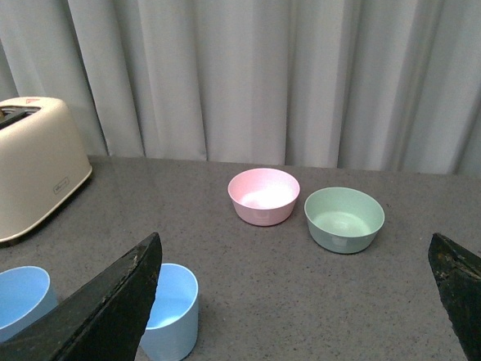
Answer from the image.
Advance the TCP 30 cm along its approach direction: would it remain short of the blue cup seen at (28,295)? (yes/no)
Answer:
no
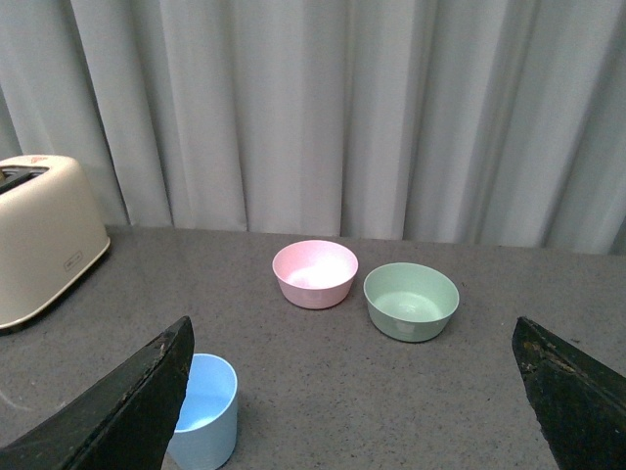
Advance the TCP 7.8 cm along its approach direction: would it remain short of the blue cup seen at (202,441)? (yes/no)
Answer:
yes
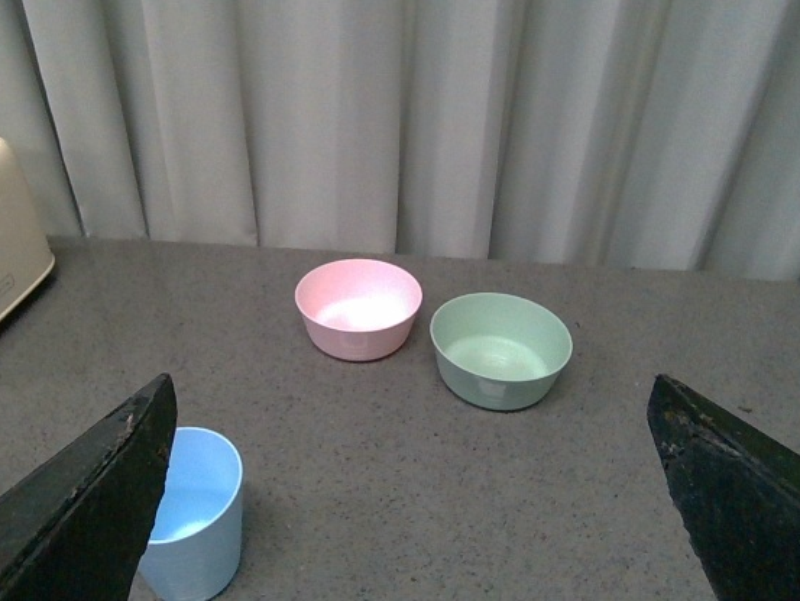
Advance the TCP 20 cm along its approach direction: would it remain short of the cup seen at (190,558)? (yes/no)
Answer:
no
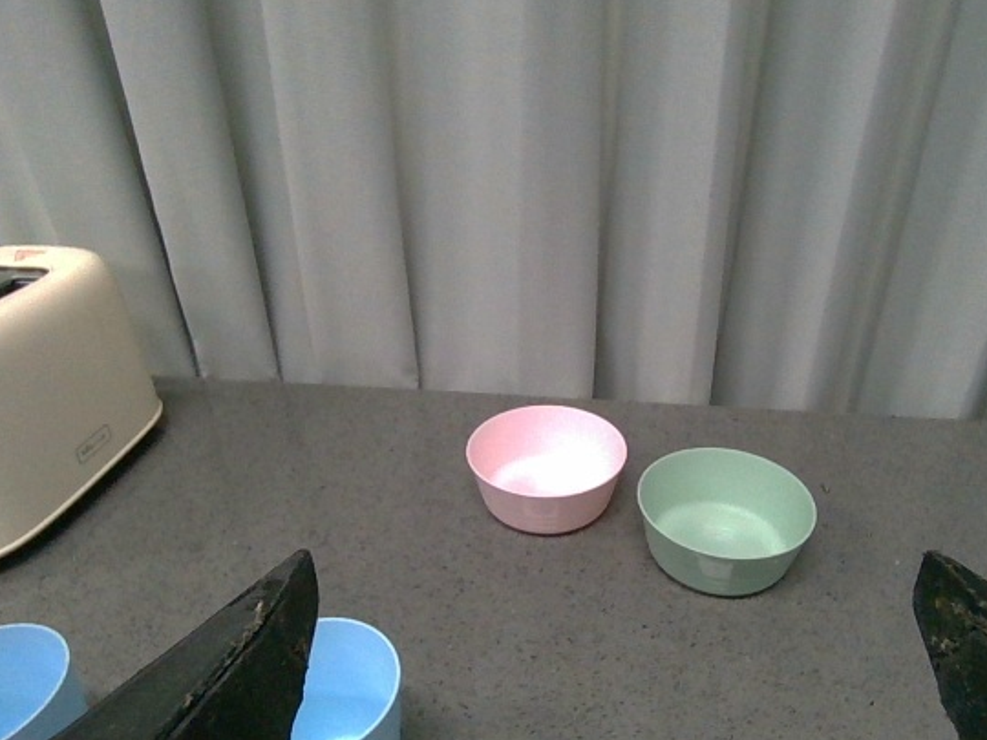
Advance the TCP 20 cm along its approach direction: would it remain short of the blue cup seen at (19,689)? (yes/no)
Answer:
no
